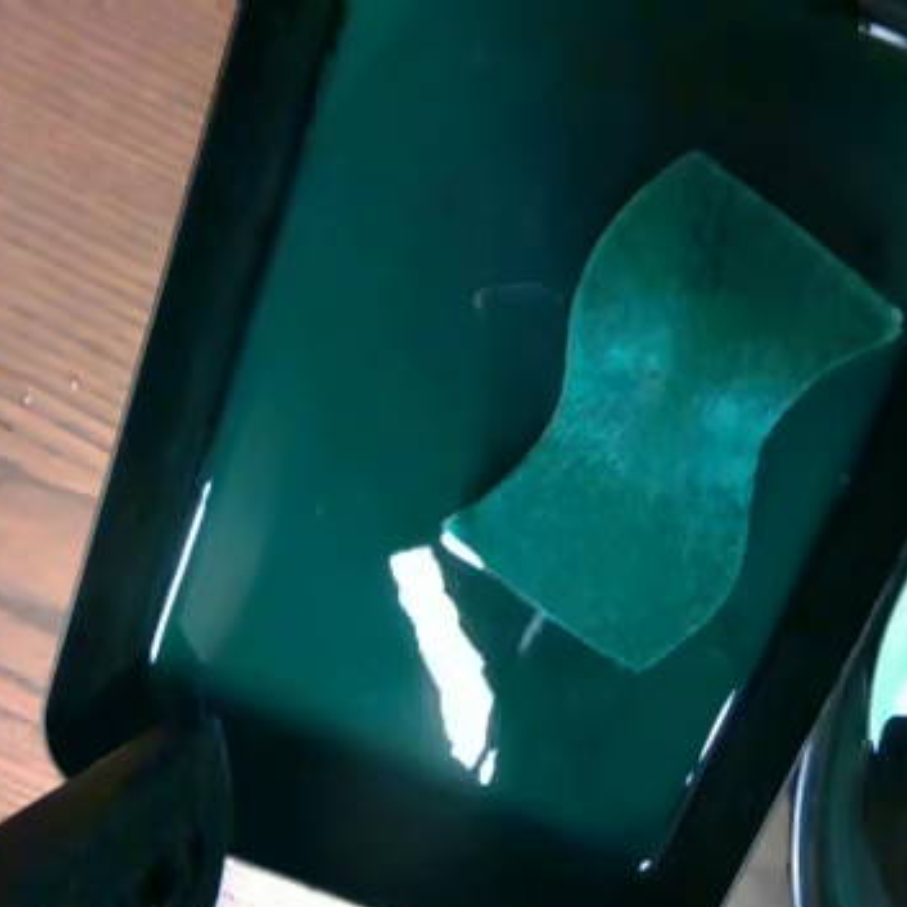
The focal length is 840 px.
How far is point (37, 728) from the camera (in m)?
0.267
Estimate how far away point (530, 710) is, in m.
0.253
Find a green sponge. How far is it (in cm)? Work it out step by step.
Position in the image: (723, 312)
Edge pixels: (540, 607), (790, 221)
Size in the image = √((790 − 540)² + (607 − 221)²) = 460 px
Actual size ≈ 12.5 cm
Depth = focal length × actual size / size in the image = 840 × 12.5 / 460 = 22.8 cm
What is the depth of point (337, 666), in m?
0.253
